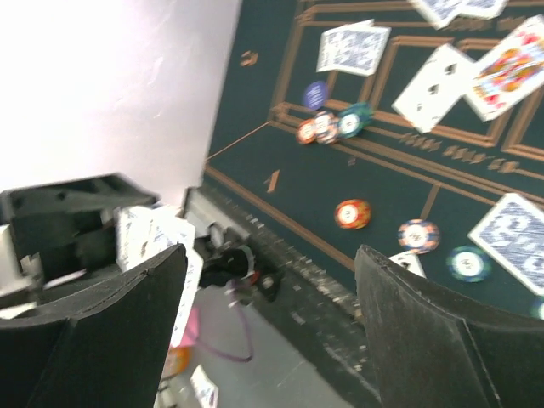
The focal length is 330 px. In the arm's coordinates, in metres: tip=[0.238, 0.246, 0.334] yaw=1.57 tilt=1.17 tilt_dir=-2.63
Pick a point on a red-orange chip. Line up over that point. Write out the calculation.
Red-orange chip: at (352, 214)
Spot straight below the gripper: (494, 238)
Offset right in the image ~ -0.170 m
Offset up in the image ~ 0.031 m
Image right, in the arm's axes = (cos(yaw), sin(yaw)) = (cos(1.57), sin(1.57)) = (0.001, 1.000)
Image up, in the arm's axes = (-sin(yaw), cos(yaw)) = (-1.000, 0.001)
Move = offset right * image right + offset up * image up = -0.170 * (0.001, 1.000) + 0.031 * (-1.000, 0.001) = (-0.031, -0.170) m
Target = tip + move = (0.238, 0.246) + (-0.031, -0.170) = (0.207, 0.076) m
Distance to move = sqrt((-0.031)**2 + (-0.170)**2) = 0.173 m
Lined up before moving (within 0.02 m)? 0.173 >= 0.02, so no
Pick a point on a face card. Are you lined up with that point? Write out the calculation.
Face card: at (511, 70)
Spot straight below the gripper: (494, 238)
Offset right in the image ~ 0.023 m
Offset up in the image ~ 0.177 m
Image right, in the arm's axes = (cos(yaw), sin(yaw)) = (cos(1.57), sin(1.57)) = (0.001, 1.000)
Image up, in the arm's axes = (-sin(yaw), cos(yaw)) = (-1.000, 0.001)
Move = offset right * image right + offset up * image up = 0.023 * (0.001, 1.000) + 0.177 * (-1.000, 0.001) = (-0.177, 0.023) m
Target = tip + move = (0.238, 0.246) + (-0.177, 0.023) = (0.061, 0.269) m
Distance to move = sqrt((-0.177)**2 + 0.023**2) = 0.178 m
Lined up (within 0.02 m)? 0.178 >= 0.02, so no
